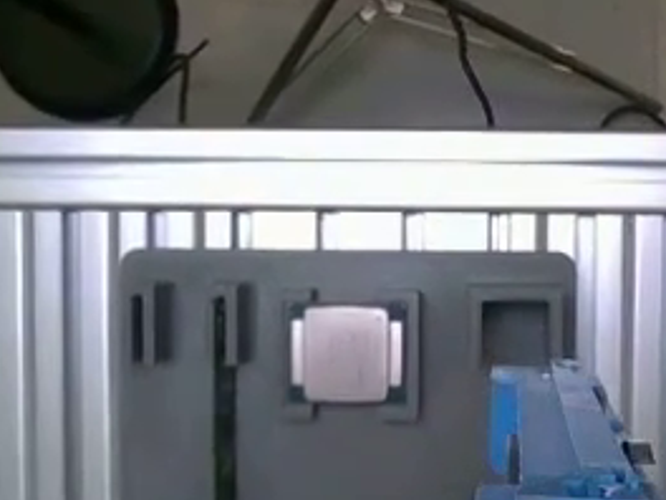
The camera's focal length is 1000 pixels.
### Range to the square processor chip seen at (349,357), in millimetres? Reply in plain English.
Approximately 440 millimeters.

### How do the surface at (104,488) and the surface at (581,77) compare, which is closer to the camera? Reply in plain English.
Should be the surface at (104,488).

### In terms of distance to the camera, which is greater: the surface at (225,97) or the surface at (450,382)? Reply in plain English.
Probably the surface at (225,97).

